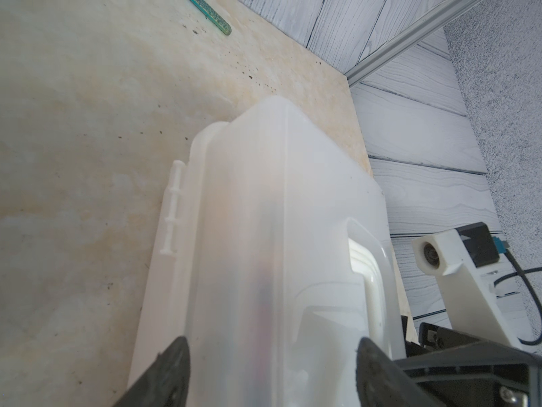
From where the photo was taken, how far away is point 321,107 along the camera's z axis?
1.565 feet

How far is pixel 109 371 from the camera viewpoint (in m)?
0.13

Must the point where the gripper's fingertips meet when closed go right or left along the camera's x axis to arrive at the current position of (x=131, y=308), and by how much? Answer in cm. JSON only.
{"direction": "left", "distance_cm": 9.3}

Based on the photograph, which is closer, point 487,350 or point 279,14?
point 487,350

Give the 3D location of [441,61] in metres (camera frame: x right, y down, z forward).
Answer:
(0.403, -0.315, 0.565)

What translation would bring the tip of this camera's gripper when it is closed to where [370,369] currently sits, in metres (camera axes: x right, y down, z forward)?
(0.037, 0.000, -0.015)

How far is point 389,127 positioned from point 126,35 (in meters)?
0.59

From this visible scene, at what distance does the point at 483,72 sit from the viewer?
521 mm

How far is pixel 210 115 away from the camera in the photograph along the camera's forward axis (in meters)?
0.24

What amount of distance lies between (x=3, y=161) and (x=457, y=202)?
29.36 inches

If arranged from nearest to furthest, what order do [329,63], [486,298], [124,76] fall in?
[486,298] → [124,76] → [329,63]

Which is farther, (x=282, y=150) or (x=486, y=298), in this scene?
(x=486, y=298)

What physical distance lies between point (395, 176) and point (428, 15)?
0.32 meters

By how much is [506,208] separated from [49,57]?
0.78 m

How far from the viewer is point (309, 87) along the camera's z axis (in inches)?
17.73

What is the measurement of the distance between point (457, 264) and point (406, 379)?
130 mm

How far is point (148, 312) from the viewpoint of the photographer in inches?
5.72

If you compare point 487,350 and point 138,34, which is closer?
point 487,350

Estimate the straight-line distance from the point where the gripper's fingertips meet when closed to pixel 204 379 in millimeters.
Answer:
33

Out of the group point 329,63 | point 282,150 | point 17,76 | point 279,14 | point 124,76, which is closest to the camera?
point 282,150

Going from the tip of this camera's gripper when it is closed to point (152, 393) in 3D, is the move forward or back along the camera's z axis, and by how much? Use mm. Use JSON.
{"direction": "back", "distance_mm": 31}

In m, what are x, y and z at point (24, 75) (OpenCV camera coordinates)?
(-0.153, -0.075, 0.141)

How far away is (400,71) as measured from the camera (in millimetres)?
591

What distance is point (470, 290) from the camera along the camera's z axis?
16.3cm

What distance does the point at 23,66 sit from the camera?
0.14m

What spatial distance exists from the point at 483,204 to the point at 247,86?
0.60 m

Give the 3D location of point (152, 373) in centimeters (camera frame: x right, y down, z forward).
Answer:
(-3.8, 5.0, 6.9)
